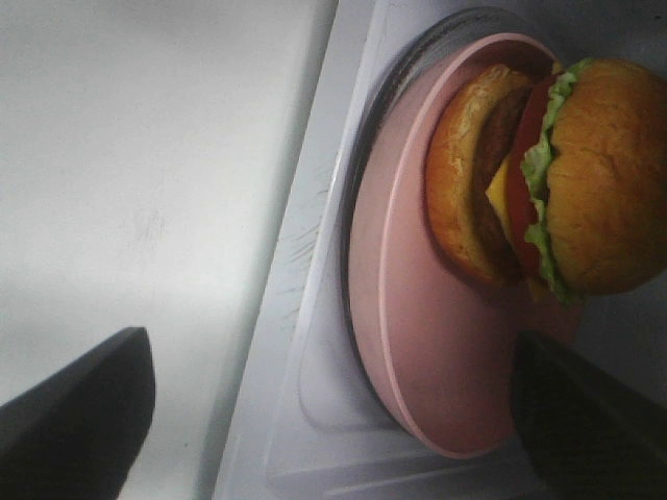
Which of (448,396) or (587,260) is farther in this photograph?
(448,396)

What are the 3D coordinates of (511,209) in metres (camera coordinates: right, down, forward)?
(0.073, -0.008, 0.215)

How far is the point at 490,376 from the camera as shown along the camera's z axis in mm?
303

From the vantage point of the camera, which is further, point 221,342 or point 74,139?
point 221,342

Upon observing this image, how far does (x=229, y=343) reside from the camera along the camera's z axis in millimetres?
252

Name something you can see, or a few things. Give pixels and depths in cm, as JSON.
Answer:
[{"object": "plate", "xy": [417, 344], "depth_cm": 26.5}, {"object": "burger", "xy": [584, 177], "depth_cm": 19.7}]

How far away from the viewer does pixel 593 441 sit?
3.54 inches

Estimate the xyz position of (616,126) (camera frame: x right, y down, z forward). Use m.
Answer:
(0.107, -0.039, 0.199)

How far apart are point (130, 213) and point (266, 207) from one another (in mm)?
66

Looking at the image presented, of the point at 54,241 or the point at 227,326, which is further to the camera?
the point at 227,326

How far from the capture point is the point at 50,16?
0.188m

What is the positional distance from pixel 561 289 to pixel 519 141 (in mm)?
65

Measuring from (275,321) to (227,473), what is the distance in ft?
0.191

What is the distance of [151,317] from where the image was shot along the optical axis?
0.225 meters

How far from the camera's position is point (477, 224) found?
0.234 m

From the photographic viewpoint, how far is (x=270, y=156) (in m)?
0.256

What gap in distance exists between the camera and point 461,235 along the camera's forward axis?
23.6 centimetres

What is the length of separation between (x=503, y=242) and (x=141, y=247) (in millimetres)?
156
